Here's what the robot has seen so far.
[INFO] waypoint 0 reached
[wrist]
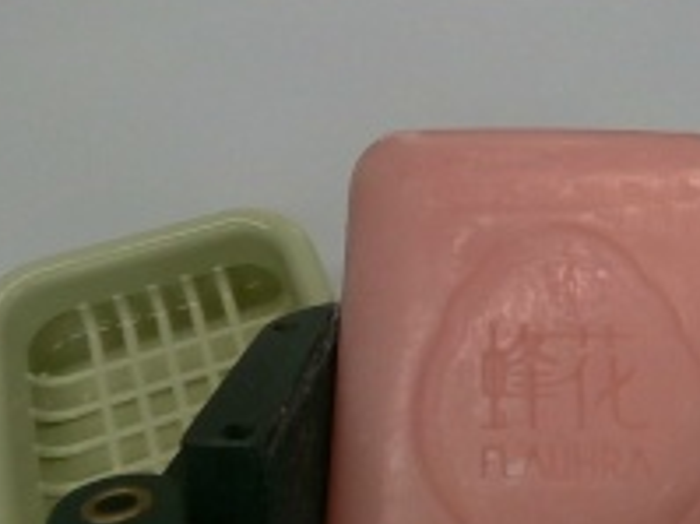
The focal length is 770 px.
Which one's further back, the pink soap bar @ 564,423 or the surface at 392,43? Between the surface at 392,43 and the pink soap bar @ 564,423, the one that lies farther from the camera is the surface at 392,43.
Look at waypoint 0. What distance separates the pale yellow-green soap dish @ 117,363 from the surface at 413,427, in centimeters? From the pale yellow-green soap dish @ 117,363 to the surface at 413,427 it is 13.9 centimeters.
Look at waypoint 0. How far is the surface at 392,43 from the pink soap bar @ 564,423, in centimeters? Straight-line distance, the surface at 392,43 to the pink soap bar @ 564,423: 23.9 centimeters.
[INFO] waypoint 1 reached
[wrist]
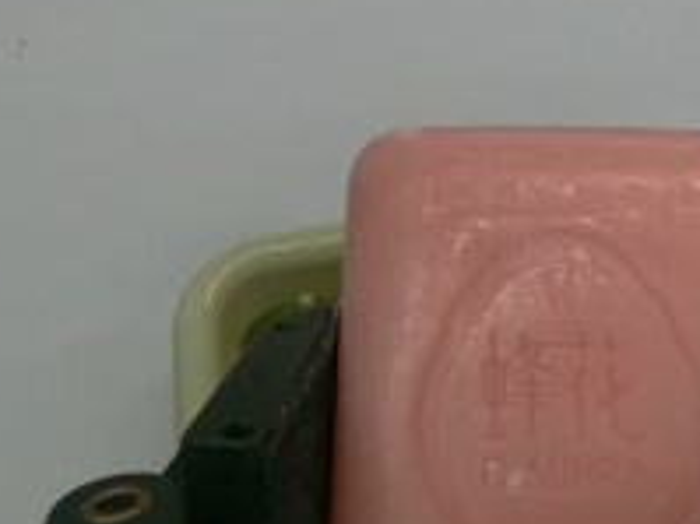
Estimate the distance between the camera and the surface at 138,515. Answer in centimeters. Relative to the camera, the surface at 138,515 sits at a depth of 6.6 centimeters.
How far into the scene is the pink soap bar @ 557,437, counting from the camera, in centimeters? The pink soap bar @ 557,437 is at a depth of 7.6 centimeters.
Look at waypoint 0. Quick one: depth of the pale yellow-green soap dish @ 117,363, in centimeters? The camera's distance to the pale yellow-green soap dish @ 117,363 comes out to 20.2 centimeters.
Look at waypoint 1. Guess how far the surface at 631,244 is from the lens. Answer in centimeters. In camera coordinates, the surface at 631,244 has a depth of 8.2 centimeters.
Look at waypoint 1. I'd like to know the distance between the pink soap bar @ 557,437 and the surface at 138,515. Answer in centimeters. The direct distance between the pink soap bar @ 557,437 and the surface at 138,515 works out to 4.0 centimeters.
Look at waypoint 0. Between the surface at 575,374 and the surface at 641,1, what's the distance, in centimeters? Measured point to point, the surface at 575,374 and the surface at 641,1 are 27.2 centimeters apart.
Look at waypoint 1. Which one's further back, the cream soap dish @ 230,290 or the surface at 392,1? Comparing the surface at 392,1 and the cream soap dish @ 230,290, the more distant object is the surface at 392,1.
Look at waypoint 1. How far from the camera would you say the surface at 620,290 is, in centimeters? The scene depth at the surface at 620,290 is 8.0 centimeters.
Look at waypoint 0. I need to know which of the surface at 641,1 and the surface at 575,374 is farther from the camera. For the surface at 641,1 versus the surface at 575,374, the deeper object is the surface at 641,1.
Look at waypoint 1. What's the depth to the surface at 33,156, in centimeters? Looking through the camera, the surface at 33,156 is about 21.7 centimeters away.
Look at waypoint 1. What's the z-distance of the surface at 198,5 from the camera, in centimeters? Measured from the camera, the surface at 198,5 is 24.7 centimeters away.
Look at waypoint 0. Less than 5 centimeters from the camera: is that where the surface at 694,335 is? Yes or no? no
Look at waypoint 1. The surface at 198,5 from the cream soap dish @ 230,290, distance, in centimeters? Measured point to point, the surface at 198,5 and the cream soap dish @ 230,290 are 12.8 centimeters apart.
